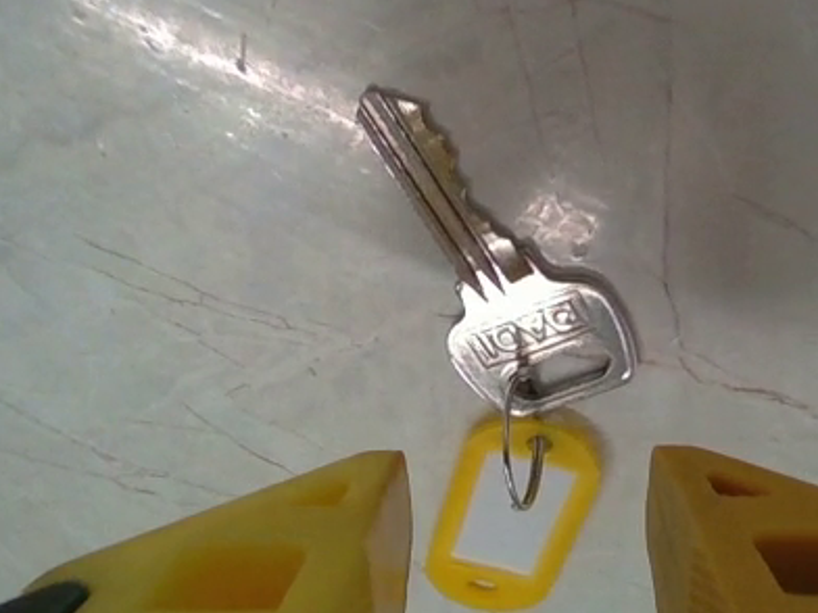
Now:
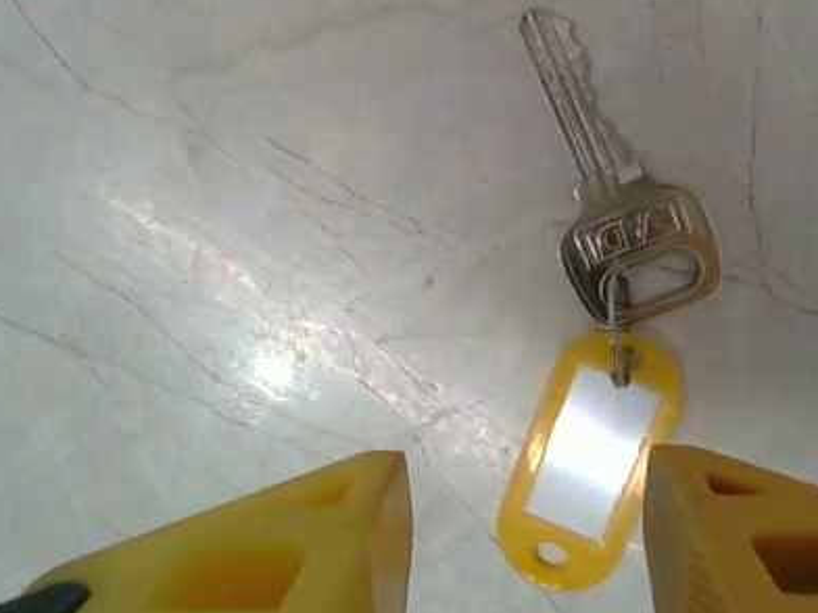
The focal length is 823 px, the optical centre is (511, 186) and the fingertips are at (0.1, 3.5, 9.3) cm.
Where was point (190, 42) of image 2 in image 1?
out of view
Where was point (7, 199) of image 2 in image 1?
out of view
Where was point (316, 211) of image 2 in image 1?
[164, 310]
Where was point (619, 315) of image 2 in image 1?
[525, 405]
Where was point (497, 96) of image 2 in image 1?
[347, 188]
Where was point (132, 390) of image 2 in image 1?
[25, 469]
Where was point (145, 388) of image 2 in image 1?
[38, 467]
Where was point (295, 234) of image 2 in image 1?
[148, 332]
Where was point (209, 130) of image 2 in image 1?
[10, 232]
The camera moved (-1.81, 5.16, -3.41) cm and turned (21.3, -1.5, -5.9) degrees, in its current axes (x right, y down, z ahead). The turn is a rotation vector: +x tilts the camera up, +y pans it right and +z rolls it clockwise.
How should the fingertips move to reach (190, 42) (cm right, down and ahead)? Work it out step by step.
Match in image 1: out of view, so can't triangulate
Estimated depth ≈ 14.2 cm
Right of the camera = (x - centre x) · depth / focal length = (190 - 511) · 14.2 / 823 = -5.5 cm
Down from the camera = (y - centre y) · depth / focal length = (42 - 186) · 14.2 / 823 = -2.5 cm
Offset = (right, down, depth) - fingertips = (-5.5, -2.5, 14.2) - (0.1, 3.5, 9.3) = (-5.6, -6.0, 4.9) cm
Would the fingertips close on that exact spot? no
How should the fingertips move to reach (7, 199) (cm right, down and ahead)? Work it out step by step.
Match in image 1: out of view, so can't triangulate
Estimated depth ≈ 15.2 cm
Right of the camera = (x - centre x) · depth / focal length = (7 - 511) · 15.2 / 823 = -9.3 cm
Down from the camera = (y - centre y) · depth / focal length = (199 - 186) · 15.2 / 823 = 0.2 cm
Offset = (right, down, depth) - fingertips = (-9.3, 0.2, 15.2) - (0.1, 3.5, 9.3) = (-9.4, -3.3, 5.9) cm
Would the fingertips close on that exact spot? no
